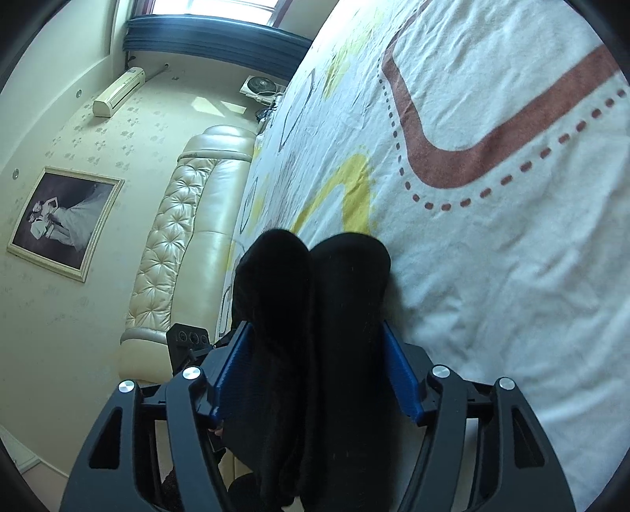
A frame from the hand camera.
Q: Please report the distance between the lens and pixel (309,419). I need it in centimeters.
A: about 10.0 cm
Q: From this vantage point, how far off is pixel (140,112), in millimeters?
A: about 1556 mm
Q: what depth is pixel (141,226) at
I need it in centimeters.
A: about 132.8 cm
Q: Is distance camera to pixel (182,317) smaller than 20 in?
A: no
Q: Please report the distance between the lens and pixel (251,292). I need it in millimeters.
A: about 122 mm
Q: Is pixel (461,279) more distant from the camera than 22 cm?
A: no
